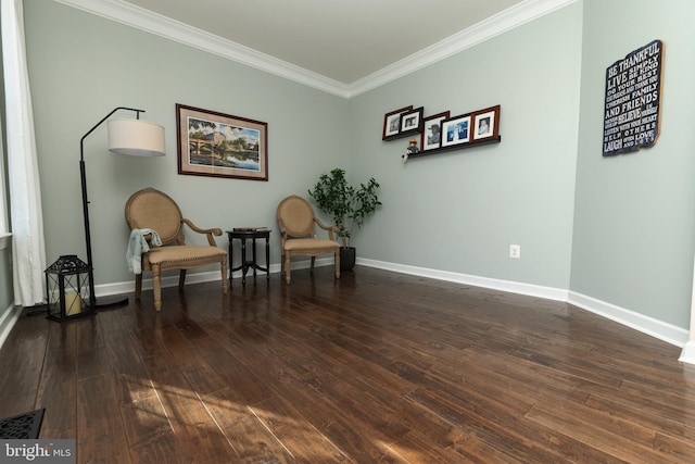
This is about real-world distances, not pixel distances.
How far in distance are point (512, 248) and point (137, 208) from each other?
3.37 m

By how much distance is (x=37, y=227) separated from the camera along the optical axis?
2.16 m

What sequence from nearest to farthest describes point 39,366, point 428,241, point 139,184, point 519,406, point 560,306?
1. point 519,406
2. point 39,366
3. point 560,306
4. point 139,184
5. point 428,241

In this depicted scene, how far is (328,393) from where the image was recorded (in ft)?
4.14

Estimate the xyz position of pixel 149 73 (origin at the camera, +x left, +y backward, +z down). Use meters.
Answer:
(1.87, -2.93, -1.49)

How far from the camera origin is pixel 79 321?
209 centimetres

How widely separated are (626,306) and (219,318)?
2.75 m

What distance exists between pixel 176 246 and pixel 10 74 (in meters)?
1.54

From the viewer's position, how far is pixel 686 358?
5.11ft

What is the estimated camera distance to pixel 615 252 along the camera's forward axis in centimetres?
218

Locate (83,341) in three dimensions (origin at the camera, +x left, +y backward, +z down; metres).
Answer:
(1.49, -1.75, 0.62)

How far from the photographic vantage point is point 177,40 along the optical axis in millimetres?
3066

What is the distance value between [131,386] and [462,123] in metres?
3.33

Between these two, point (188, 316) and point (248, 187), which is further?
point (248, 187)

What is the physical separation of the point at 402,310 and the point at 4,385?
2.14 m

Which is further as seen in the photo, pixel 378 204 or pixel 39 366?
pixel 378 204

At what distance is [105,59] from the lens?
2711 mm

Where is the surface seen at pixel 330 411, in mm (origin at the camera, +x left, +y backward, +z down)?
(62, -1150, 661)

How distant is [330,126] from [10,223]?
336 centimetres

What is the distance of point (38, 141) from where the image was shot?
2.44m

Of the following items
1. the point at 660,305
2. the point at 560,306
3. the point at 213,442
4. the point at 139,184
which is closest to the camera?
the point at 213,442

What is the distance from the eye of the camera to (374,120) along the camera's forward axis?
4219mm

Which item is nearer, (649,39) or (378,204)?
(649,39)
